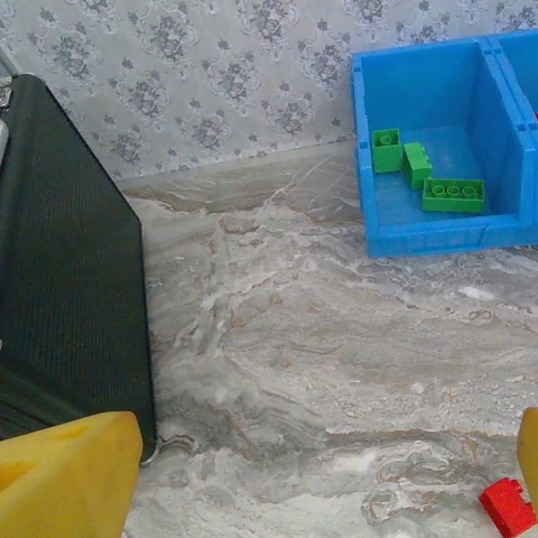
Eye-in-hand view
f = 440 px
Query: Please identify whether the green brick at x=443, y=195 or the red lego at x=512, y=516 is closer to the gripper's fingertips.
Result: The red lego.
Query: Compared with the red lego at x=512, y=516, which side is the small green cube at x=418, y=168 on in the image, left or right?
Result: Left.
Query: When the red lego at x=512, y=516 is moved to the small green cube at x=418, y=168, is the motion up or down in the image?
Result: Up.
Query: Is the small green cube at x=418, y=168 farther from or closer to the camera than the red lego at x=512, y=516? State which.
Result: Farther.
